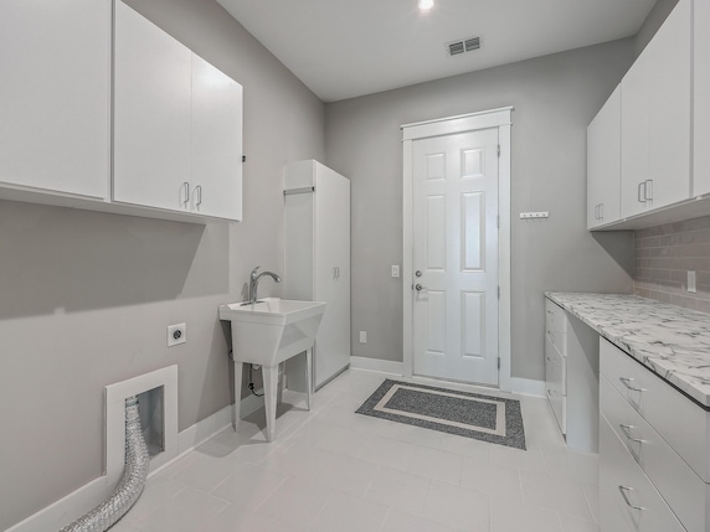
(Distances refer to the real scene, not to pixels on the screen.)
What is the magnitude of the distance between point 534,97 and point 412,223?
1.49m

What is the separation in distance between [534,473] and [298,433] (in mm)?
1428

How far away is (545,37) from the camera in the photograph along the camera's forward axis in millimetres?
2727

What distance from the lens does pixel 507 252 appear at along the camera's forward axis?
307 cm

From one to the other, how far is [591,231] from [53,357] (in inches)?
142

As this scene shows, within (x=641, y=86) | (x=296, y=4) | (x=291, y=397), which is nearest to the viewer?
(x=641, y=86)

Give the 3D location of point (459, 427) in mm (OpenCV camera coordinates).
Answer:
(733, 1141, 2403)

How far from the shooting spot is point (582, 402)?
6.97 ft

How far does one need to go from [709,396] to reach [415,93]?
3334mm

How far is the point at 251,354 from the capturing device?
218 centimetres

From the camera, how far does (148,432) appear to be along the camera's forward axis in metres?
1.94

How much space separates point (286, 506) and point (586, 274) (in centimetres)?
280

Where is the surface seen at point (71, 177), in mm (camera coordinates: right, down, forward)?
(-1069, -331, 1205)

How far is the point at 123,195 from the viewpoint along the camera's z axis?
1398 millimetres

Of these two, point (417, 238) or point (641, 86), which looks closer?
point (641, 86)

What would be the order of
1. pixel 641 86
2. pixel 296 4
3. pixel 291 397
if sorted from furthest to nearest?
pixel 291 397 > pixel 296 4 > pixel 641 86

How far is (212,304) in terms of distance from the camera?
7.36 feet

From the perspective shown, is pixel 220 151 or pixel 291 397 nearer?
pixel 220 151

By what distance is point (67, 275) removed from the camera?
1450mm

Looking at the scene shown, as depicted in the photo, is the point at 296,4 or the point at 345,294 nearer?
the point at 296,4

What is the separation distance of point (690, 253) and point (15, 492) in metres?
3.46

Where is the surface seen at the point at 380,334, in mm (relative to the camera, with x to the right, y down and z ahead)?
(259, 723, 3555)

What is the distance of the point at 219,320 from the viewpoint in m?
2.30
